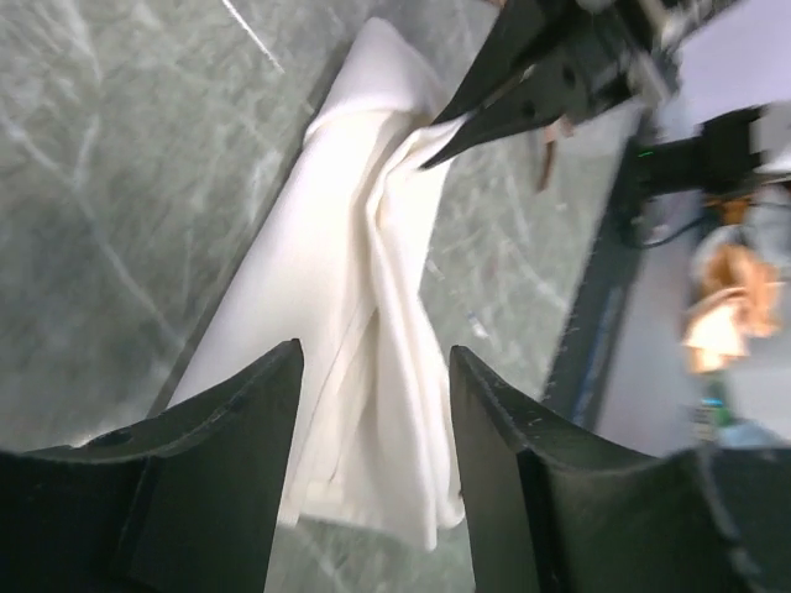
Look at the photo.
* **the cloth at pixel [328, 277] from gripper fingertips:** 4.0 inches
